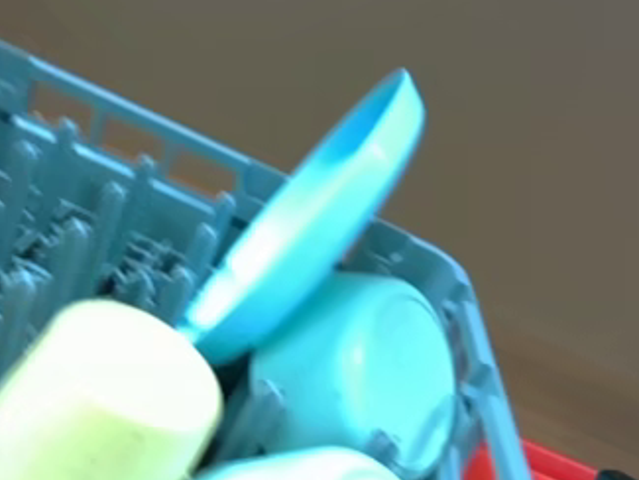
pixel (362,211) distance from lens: 0.26 metres
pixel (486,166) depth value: 0.59 metres
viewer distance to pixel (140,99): 0.58 metres
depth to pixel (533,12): 0.54 metres
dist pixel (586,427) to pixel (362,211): 0.39 metres
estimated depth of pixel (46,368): 0.18 metres
